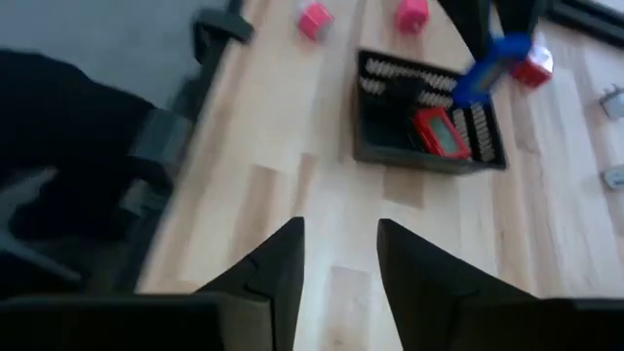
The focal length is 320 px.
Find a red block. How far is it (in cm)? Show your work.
Location: (531, 72)
Endpoints: (522, 82), (550, 52)
Size in the image = sqrt((550 - 522)^2 + (82 - 52)^2) = 41 px
True size ≈ 5.8 cm
Depth = focal length * true size / size in the image = 320 * 5.8 / 41 = 45.3 cm
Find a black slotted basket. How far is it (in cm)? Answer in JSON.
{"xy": [478, 122], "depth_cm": 33.9}
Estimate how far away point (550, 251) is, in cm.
34.5
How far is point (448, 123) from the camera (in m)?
0.33
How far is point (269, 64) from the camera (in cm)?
33.9
